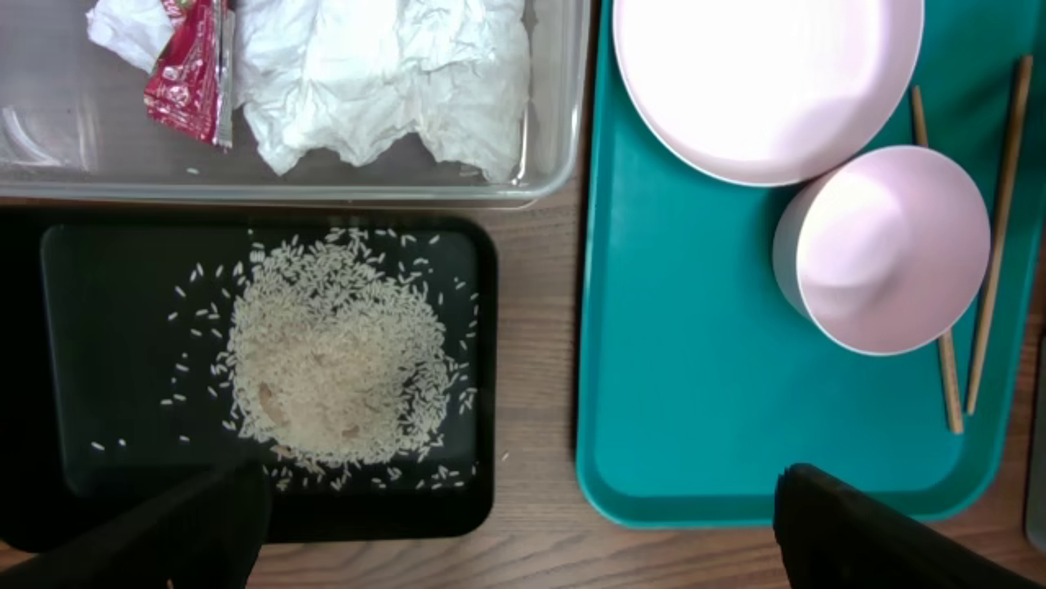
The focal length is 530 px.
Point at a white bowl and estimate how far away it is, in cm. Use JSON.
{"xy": [768, 80], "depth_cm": 32.6}
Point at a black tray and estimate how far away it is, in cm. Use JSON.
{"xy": [121, 254], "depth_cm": 30.4}
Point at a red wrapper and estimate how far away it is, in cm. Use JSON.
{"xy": [190, 80], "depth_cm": 25.0}
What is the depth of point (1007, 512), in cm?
39.5
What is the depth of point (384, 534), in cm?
33.4
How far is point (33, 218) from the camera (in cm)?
29.5
